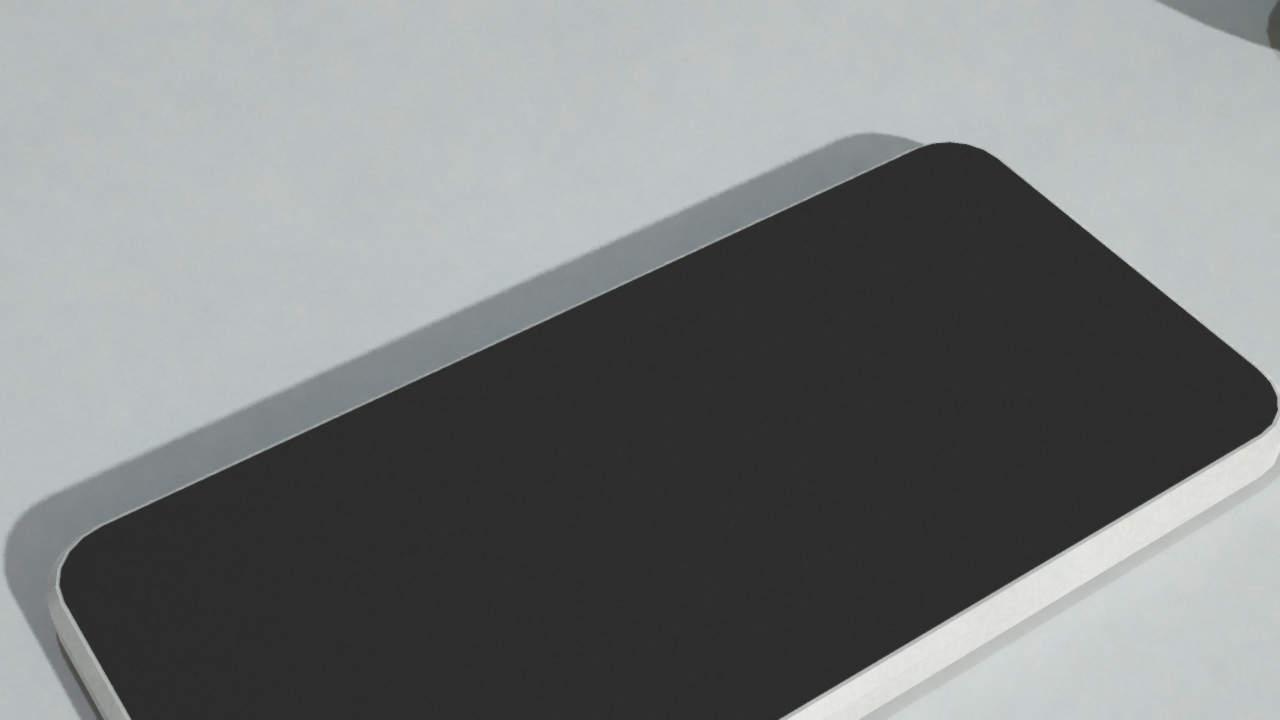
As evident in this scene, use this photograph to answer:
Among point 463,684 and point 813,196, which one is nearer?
point 463,684

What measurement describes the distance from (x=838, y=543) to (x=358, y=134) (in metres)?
0.112

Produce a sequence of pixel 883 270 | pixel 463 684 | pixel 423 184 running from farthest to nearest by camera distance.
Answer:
pixel 423 184, pixel 883 270, pixel 463 684

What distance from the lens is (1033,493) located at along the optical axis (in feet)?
0.780

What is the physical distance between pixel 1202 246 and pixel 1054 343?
40 millimetres

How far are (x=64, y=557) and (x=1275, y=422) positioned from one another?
0.155m

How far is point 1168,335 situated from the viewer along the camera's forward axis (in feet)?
0.844

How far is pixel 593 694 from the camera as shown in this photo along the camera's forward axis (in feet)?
0.712

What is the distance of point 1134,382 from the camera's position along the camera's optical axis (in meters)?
0.251

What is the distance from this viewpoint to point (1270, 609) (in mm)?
236

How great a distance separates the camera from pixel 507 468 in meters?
0.241

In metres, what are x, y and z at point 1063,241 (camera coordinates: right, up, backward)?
(0.060, 0.017, -0.270)

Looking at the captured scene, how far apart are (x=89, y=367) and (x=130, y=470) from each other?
21 mm

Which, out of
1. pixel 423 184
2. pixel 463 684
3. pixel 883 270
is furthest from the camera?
pixel 423 184

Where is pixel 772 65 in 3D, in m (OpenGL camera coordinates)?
(0.022, 0.049, -0.312)

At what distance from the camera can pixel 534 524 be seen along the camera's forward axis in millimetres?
234

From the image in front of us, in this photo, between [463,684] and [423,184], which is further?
[423,184]

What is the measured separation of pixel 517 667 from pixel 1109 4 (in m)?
0.171

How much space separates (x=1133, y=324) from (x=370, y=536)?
0.107 m

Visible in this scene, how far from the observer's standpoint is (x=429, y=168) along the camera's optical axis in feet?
0.963

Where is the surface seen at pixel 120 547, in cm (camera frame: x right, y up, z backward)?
(-6.4, -2.3, -23.2)

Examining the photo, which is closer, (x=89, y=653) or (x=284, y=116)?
(x=89, y=653)

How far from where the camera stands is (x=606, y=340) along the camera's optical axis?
0.841ft
